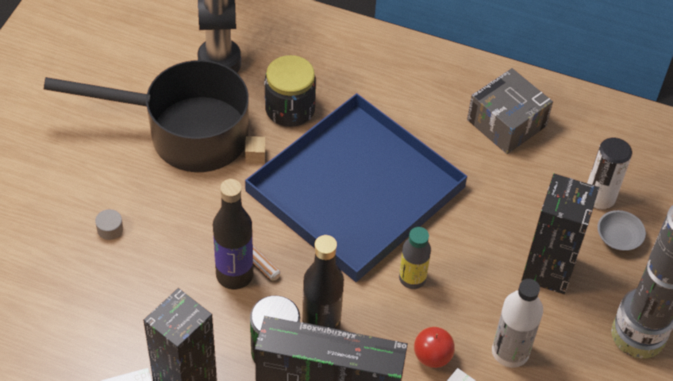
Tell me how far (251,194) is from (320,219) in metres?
0.12

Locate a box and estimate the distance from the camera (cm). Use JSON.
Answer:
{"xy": [509, 110], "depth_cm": 220.6}

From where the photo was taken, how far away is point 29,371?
77.04 inches

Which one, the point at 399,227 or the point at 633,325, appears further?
the point at 399,227

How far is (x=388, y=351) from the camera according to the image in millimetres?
1702

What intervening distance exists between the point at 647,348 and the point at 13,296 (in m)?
0.98

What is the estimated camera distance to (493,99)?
222.0 centimetres

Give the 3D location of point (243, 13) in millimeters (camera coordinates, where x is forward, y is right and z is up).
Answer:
(2409, -172, 326)

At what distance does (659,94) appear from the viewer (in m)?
3.46

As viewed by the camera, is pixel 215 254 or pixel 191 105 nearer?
pixel 215 254

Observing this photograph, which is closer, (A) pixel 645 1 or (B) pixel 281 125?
(B) pixel 281 125

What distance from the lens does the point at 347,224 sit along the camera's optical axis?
2135mm

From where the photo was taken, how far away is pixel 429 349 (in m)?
1.95

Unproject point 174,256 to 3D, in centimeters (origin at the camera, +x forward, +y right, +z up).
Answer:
(208.8, -25.9, -10.6)

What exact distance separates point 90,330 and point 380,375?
538 millimetres

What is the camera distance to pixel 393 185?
218.6 cm

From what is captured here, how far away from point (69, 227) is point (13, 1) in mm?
1623

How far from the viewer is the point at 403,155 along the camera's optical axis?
2.22m
